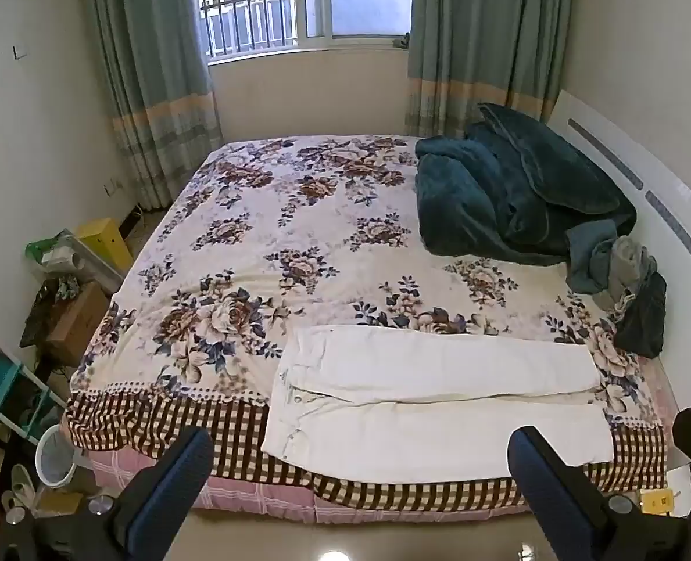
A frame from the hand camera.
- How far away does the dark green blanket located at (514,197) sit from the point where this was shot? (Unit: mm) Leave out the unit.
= 1022
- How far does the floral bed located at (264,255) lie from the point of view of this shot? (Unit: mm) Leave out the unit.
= 1106
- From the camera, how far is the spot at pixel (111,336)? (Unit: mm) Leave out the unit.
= 917
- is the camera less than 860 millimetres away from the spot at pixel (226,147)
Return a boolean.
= false
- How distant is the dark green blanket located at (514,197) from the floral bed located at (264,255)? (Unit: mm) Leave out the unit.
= 817
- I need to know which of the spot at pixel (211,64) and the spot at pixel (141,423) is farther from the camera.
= spot at pixel (211,64)
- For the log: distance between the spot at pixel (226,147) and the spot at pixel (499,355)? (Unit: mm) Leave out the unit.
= 1765
